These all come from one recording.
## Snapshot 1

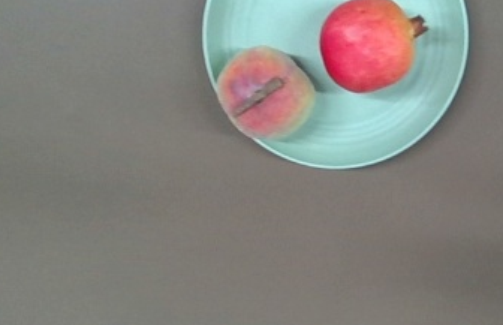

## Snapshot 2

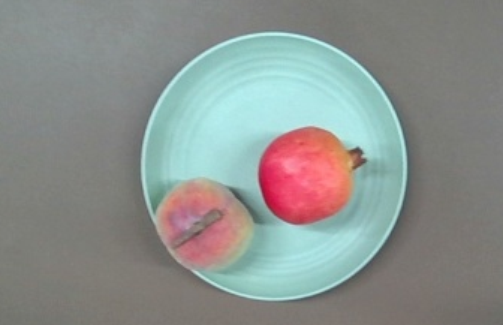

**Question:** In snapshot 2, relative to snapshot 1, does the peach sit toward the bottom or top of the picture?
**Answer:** bottom

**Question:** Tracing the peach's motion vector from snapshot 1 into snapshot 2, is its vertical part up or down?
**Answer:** down

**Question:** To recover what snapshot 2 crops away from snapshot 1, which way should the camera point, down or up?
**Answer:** down

